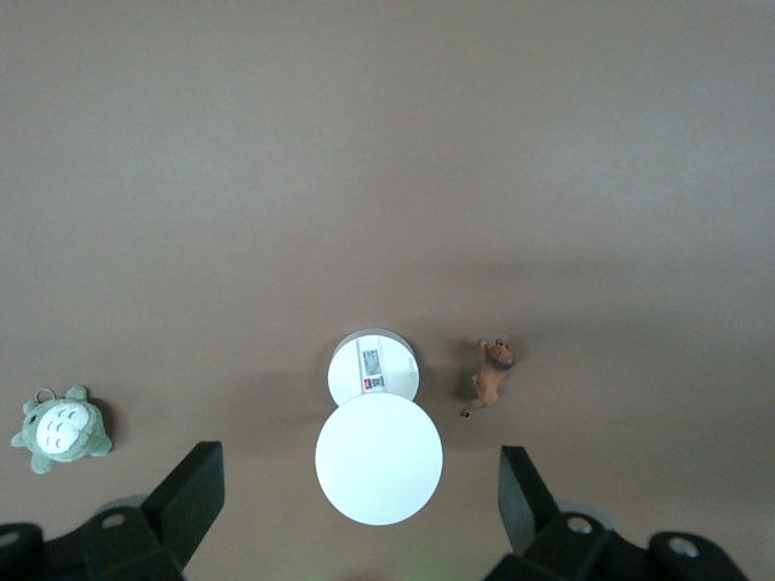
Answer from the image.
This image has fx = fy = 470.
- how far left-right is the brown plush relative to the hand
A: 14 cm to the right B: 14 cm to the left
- A
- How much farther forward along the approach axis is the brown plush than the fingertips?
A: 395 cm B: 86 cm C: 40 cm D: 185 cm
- C
